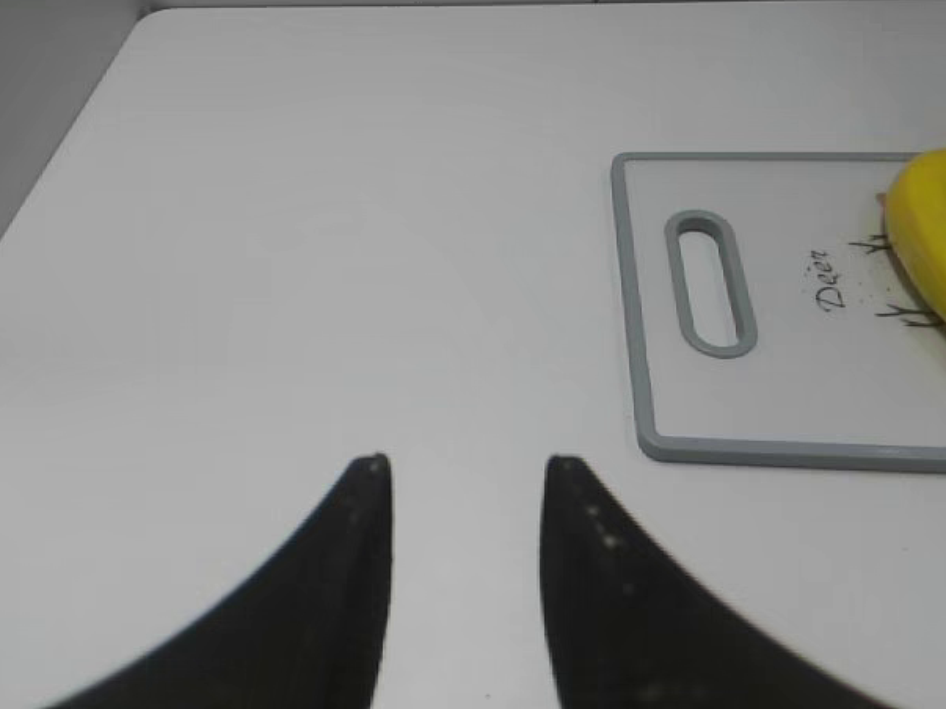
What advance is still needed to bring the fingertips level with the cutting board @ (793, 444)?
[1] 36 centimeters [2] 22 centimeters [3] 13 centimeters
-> [2] 22 centimeters
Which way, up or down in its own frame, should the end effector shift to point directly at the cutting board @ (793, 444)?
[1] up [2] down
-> [2] down
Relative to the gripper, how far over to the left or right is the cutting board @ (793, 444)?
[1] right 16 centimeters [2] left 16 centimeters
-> [1] right 16 centimeters
